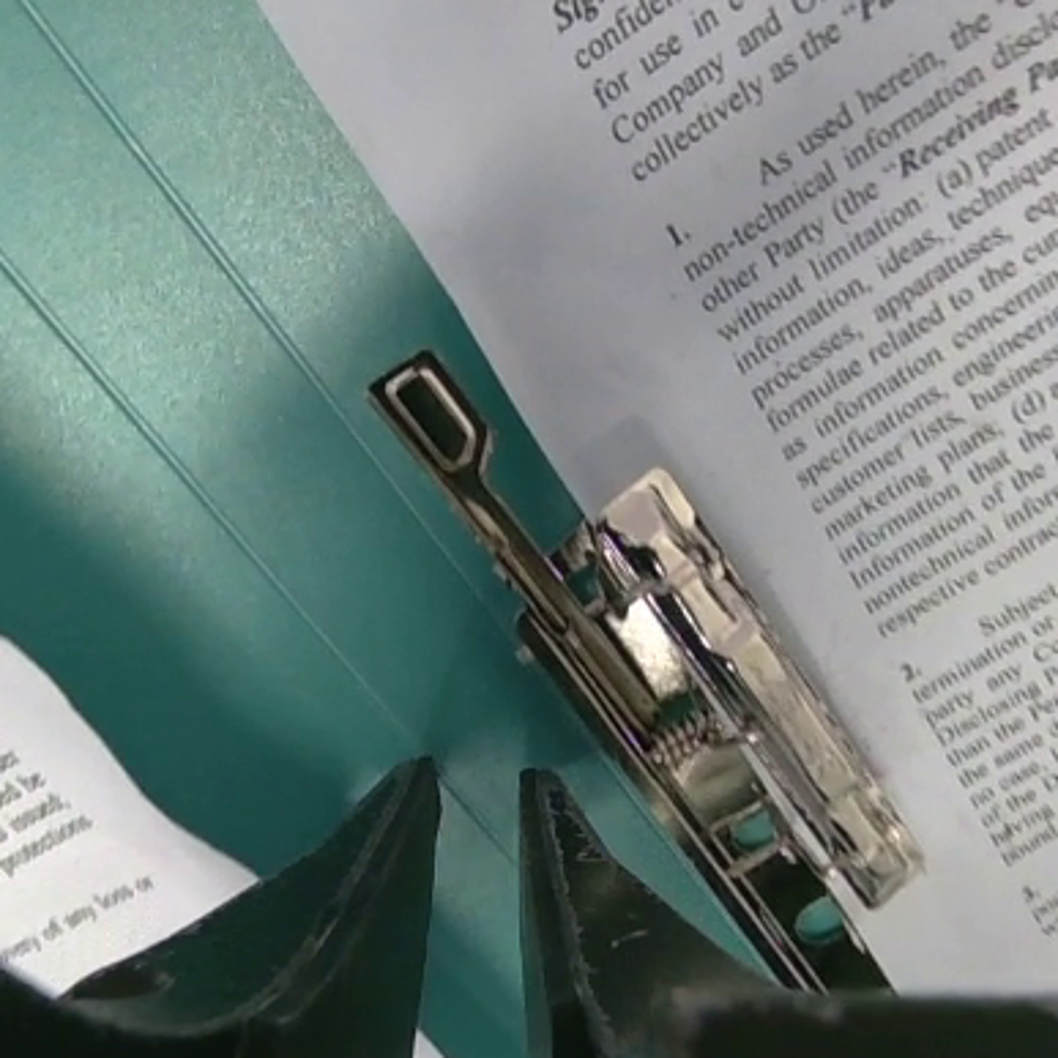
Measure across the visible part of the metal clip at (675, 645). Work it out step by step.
True span ≈ 2.6 cm
Edge pixels: (583, 708), (750, 595)
Span in pixels = √((750 − 583)² + (708 − 595)²) = 202 px
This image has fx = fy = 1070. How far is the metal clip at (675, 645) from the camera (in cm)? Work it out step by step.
Distance = focal length × true span / span in pixels = 1070 × 2.6 / 202 = 13.8 cm
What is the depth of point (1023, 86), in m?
0.126
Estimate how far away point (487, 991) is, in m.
0.174
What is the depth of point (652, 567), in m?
0.136
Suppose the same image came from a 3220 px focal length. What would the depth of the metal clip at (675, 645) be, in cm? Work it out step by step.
Distance = focal length × true span / span in pixels = 3220 × 2.6 / 202 = 41.4 cm
